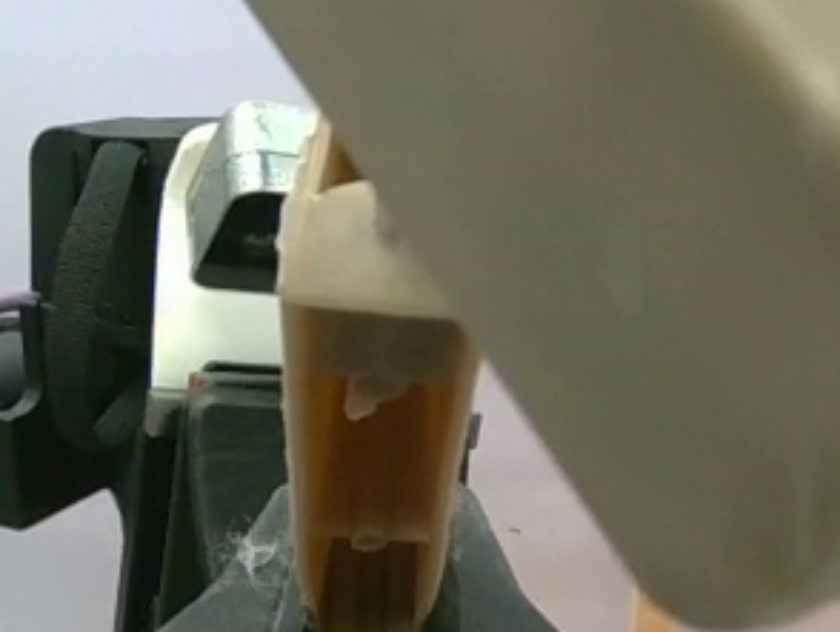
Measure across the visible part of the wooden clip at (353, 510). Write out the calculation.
True size ~ 1.3 cm
Opposite edges: (292, 514), (451, 506)
Apparent size = sqrt((451 - 292)**2 + (514 - 506)**2) = 159 px
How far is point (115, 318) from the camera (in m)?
0.338
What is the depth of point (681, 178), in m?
0.056
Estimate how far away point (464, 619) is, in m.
0.099
